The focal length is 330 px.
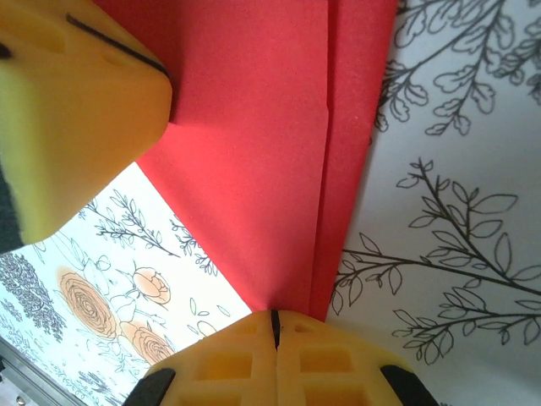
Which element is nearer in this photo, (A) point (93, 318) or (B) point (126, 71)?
(B) point (126, 71)

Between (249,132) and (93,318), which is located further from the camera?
(93,318)

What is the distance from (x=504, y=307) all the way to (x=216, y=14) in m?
0.079

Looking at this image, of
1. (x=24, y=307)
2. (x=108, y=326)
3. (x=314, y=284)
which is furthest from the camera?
(x=24, y=307)

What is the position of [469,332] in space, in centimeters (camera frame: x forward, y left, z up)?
(6.8, -4.1, -2.7)

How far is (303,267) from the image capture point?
79 mm

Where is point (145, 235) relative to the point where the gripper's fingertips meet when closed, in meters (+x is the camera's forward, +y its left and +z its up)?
(0.014, 0.043, 0.025)

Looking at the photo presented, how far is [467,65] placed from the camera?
0.164ft

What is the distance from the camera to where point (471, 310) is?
0.215 ft

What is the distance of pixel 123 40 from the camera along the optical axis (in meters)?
0.069

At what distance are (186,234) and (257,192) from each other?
33 millimetres

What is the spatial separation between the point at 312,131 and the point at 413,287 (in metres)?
0.039

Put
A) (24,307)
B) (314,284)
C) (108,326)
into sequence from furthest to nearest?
(24,307) → (108,326) → (314,284)

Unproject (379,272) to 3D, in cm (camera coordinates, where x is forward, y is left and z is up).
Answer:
(7.2, -2.3, -1.5)

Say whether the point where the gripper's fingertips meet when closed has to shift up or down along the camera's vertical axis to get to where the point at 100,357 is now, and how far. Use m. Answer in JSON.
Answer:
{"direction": "down", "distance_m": 0.046}

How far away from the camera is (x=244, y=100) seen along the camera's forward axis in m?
0.068

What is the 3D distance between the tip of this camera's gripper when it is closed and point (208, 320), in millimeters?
29

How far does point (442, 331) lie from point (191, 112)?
0.243ft

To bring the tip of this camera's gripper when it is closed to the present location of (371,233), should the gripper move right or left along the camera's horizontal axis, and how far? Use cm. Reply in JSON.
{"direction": "right", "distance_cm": 1.9}

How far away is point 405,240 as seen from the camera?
0.066m

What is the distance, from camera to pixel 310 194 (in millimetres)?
71

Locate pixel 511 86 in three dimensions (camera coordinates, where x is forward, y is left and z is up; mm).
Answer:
(48, -36, 17)

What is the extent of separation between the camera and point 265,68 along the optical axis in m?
0.063

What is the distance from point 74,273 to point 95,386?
9.5 cm

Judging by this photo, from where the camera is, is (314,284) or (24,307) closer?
(314,284)

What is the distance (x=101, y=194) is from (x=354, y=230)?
0.085m

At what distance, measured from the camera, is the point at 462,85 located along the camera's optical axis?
0.168 ft
